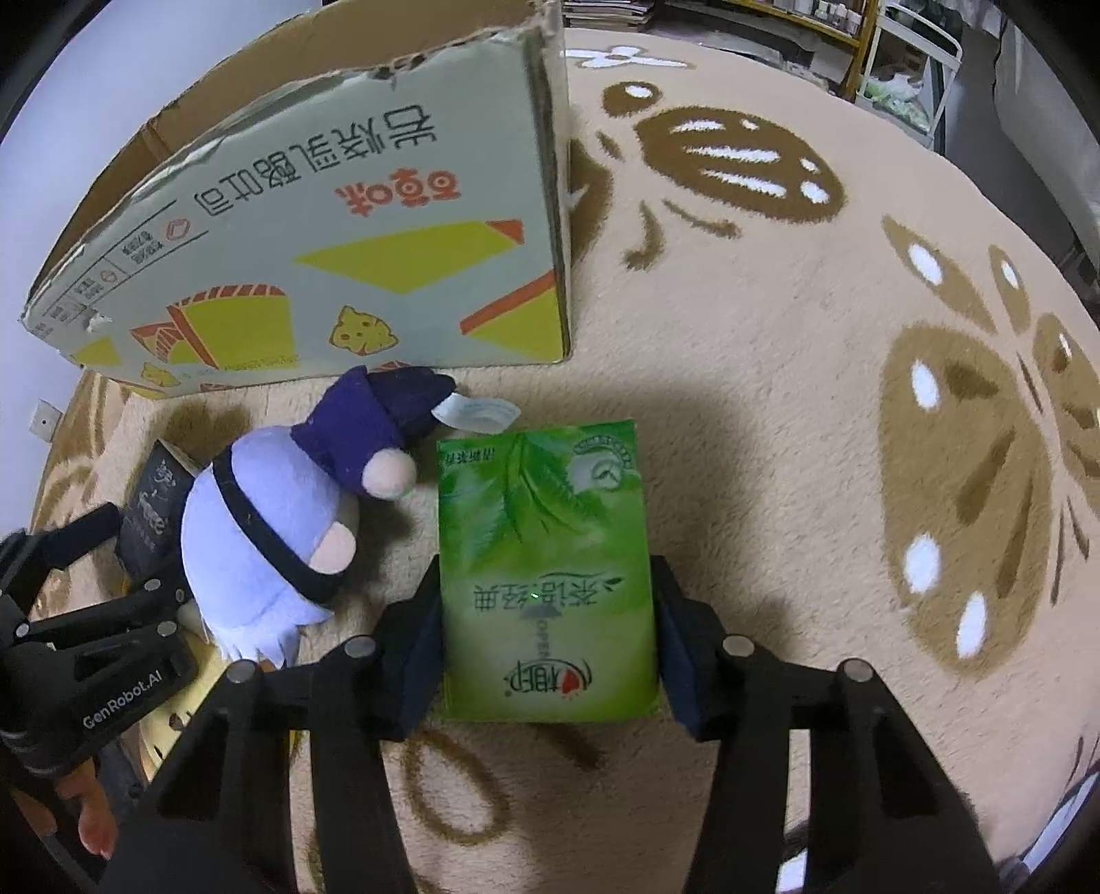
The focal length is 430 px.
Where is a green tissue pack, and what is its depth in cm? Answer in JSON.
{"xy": [546, 571], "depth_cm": 9.4}
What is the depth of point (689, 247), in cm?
15.2
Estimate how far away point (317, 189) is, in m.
0.062
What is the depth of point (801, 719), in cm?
6.1
